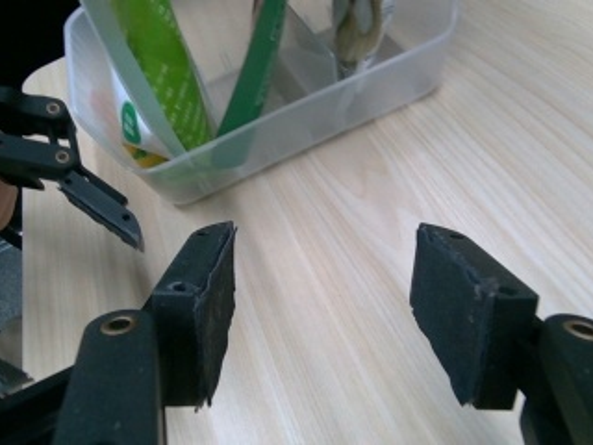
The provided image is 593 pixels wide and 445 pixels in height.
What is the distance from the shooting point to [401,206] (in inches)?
9.66

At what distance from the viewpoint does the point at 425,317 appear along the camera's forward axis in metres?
0.099

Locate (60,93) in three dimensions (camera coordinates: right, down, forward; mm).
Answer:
(-242, -132, 402)

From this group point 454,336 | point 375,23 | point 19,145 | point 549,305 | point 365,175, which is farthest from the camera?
point 365,175

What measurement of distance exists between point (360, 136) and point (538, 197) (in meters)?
0.116

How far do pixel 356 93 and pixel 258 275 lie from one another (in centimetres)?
12.7

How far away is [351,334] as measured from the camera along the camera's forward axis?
0.210 m

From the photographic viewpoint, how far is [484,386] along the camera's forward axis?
76 mm

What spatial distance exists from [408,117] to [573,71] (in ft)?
0.362

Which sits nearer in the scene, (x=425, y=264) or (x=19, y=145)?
(x=425, y=264)

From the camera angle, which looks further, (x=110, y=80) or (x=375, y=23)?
(x=110, y=80)

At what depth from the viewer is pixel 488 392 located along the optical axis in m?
0.076

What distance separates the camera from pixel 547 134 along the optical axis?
0.250 m

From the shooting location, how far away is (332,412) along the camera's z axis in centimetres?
19.2

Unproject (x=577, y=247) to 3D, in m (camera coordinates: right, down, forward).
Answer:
(0.144, 0.013, 0.209)

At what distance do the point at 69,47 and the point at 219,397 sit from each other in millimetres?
235

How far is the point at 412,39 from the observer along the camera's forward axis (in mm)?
311
